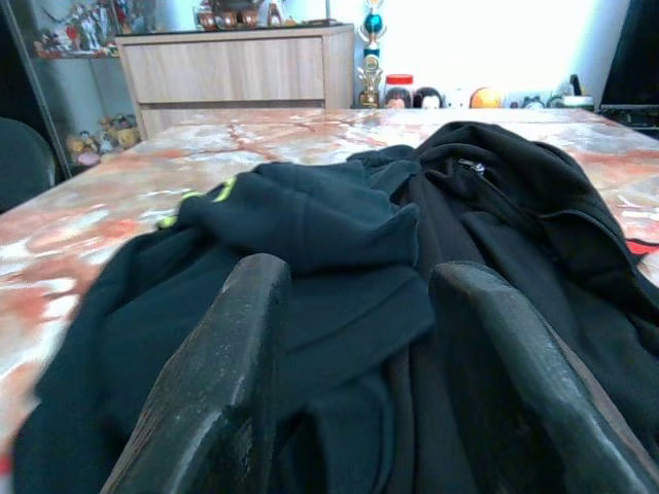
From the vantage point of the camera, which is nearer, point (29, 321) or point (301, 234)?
point (301, 234)

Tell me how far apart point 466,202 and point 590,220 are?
0.081m

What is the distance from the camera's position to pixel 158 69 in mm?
1098

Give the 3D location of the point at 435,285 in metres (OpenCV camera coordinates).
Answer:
(0.024, 0.010, 0.100)

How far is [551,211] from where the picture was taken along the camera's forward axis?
25.1cm

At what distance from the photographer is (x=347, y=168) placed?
297mm

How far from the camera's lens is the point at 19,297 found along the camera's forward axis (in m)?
0.298

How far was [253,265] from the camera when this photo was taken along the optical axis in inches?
3.59

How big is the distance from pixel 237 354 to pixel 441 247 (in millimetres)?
183

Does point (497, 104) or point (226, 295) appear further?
point (497, 104)

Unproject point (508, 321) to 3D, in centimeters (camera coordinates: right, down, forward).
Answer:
(2.8, 1.3, 6.7)

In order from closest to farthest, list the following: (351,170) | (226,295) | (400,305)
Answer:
1. (226,295)
2. (400,305)
3. (351,170)

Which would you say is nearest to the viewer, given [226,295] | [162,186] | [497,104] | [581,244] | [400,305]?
[226,295]

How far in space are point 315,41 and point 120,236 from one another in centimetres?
80.6

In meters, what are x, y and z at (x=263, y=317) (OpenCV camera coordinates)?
(-0.012, 0.012, 0.070)

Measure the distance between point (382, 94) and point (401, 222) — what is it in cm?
136.2

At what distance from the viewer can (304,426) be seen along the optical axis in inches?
5.57

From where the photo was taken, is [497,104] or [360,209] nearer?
[360,209]

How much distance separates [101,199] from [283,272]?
0.458 metres

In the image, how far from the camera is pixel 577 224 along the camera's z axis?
0.231m

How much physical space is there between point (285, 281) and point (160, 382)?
1.41 inches

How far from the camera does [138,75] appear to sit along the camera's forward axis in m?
1.114

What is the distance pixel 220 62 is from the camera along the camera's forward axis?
106.5cm
